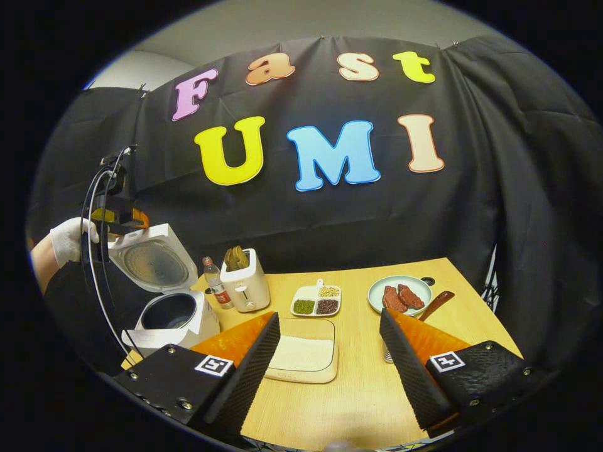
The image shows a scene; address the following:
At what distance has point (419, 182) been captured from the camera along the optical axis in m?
0.722

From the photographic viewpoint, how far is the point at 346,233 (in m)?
0.823

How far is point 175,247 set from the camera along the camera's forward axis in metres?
0.429

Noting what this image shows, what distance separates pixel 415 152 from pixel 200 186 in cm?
94.9

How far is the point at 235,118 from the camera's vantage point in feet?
2.380

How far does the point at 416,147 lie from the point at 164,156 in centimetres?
117.6

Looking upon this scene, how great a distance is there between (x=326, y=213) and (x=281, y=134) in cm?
41.3

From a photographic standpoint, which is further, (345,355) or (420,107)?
(420,107)

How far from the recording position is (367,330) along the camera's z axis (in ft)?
1.472

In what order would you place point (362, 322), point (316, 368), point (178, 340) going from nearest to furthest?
point (178, 340) < point (316, 368) < point (362, 322)

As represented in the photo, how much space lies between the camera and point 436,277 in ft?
1.915

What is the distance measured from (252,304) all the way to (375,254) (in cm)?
55.9

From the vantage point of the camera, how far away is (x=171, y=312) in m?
0.474

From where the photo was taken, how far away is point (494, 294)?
62.5cm

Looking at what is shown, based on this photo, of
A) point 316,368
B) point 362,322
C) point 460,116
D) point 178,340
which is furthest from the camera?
point 460,116

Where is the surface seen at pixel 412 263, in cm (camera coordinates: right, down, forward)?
(44.2, 17.4, 71.0)

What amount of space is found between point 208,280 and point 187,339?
29.6cm

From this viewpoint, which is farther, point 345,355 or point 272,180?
point 272,180

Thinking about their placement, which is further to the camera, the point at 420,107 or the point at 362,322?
the point at 420,107

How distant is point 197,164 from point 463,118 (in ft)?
4.172

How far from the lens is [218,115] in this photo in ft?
2.373

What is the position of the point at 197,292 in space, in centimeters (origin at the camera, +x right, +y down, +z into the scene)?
(-30.1, 20.9, 49.1)

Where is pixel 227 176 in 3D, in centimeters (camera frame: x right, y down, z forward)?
(-32.0, -23.7, 79.6)
